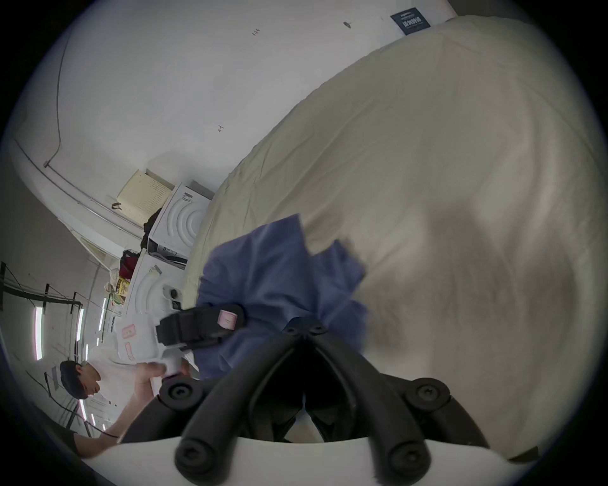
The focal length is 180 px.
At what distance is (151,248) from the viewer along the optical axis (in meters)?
1.002

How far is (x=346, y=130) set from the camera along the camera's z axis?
0.260 metres

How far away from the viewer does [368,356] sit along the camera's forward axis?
0.113m

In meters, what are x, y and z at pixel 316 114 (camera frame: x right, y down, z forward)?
(0.034, -0.357, 0.414)

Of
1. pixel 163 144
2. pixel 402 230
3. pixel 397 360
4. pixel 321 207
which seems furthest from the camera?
pixel 163 144

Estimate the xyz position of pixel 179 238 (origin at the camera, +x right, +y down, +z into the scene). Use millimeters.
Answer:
(-919, -37, 1125)

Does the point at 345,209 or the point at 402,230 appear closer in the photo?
the point at 402,230

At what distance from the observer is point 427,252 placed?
11.3 cm

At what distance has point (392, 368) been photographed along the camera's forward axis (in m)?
0.097

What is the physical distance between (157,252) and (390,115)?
1.530 meters

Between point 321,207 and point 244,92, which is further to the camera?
point 244,92

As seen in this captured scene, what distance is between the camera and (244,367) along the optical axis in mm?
58

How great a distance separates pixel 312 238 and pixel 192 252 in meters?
1.005

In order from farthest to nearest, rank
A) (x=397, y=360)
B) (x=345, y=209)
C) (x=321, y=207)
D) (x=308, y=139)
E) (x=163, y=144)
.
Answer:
(x=163, y=144)
(x=308, y=139)
(x=321, y=207)
(x=345, y=209)
(x=397, y=360)

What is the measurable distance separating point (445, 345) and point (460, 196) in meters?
0.110

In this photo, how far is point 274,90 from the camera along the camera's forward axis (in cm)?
74.8

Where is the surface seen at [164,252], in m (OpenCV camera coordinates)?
(-1.030, 0.069, 1.071)

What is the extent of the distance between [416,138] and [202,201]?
157.4 centimetres

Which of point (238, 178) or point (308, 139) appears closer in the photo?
point (308, 139)

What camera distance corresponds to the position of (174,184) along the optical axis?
1409 millimetres

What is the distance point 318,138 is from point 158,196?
164.9cm

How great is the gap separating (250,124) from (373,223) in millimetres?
1138

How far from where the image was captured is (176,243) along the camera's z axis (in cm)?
109.4
